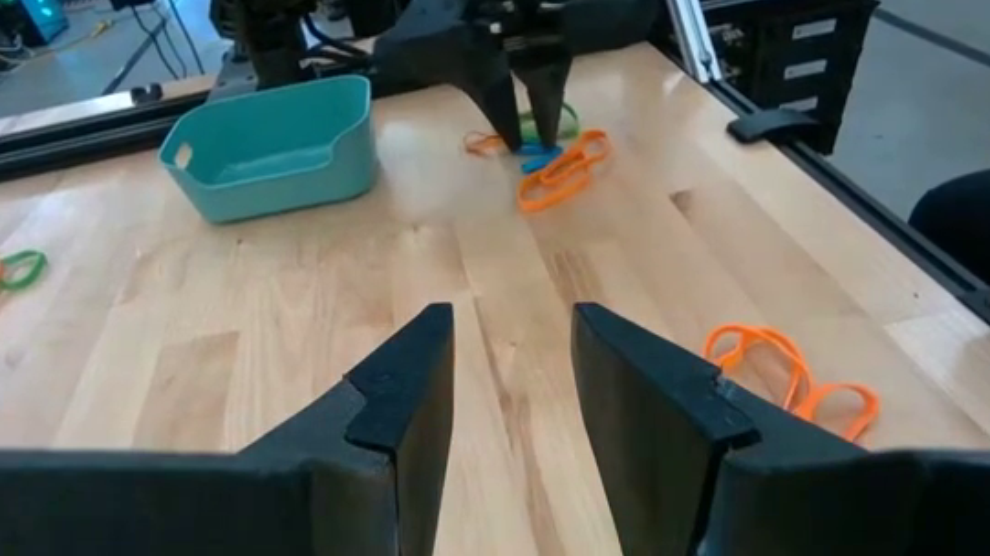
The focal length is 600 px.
range to the teal basket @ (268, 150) from gripper tips: 0.44 m
